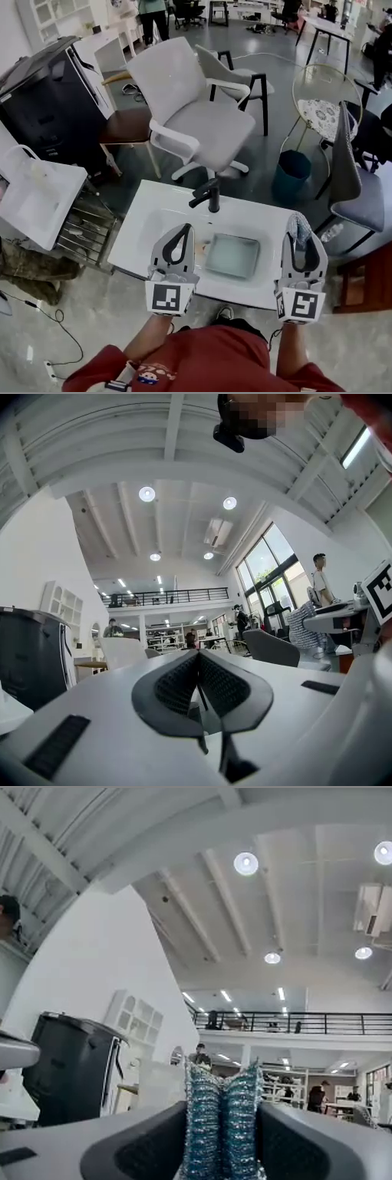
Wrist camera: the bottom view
distance camera pixel (158, 978)
No need to be exact.
3.5 m
distance camera pixel (301, 998)
No need to be exact.
5.1 m
distance camera pixel (199, 961)
No need to be exact.
7.4 m
distance camera pixel (139, 953)
No need to be exact.
3.2 m
distance camera pixel (288, 858)
No need to be exact.
3.4 m
distance camera pixel (155, 1085)
No need to be exact.
0.8 m
